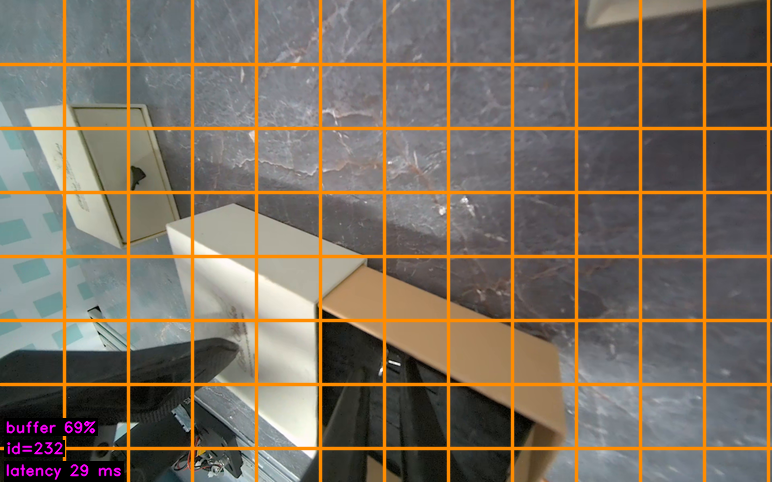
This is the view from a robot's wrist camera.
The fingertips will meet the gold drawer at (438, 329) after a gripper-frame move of 1.9 cm to the right, 2.0 cm up and 0.5 cm forward.
